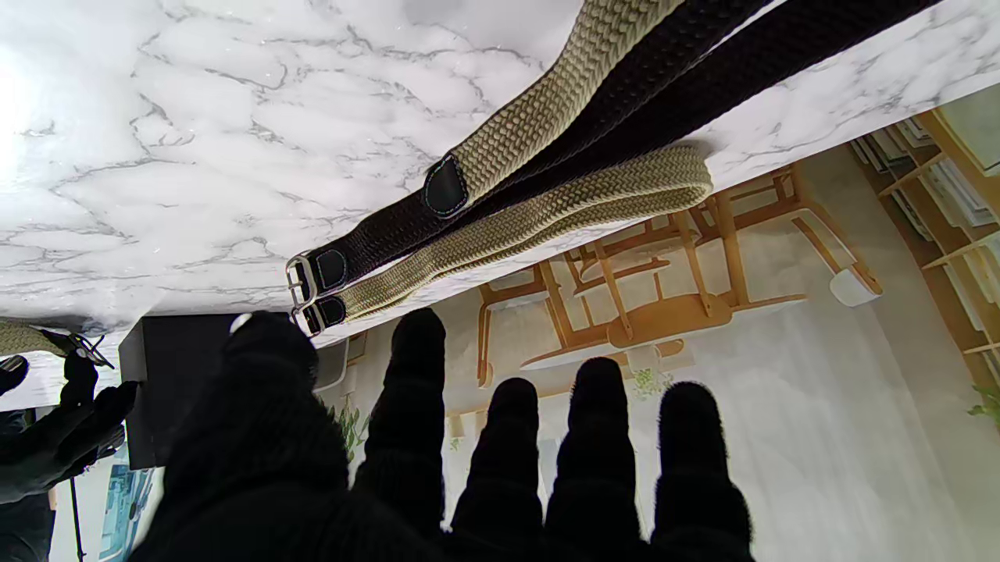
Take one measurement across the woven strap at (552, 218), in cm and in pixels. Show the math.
True span ~ 36.4 cm
Endpoints: (348, 287), (706, 168)
Span in the image = sqrt((706 - 348)**2 + (287 - 168)**2) = 377 px
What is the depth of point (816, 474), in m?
0.537
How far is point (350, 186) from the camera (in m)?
0.265
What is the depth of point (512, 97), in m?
0.214
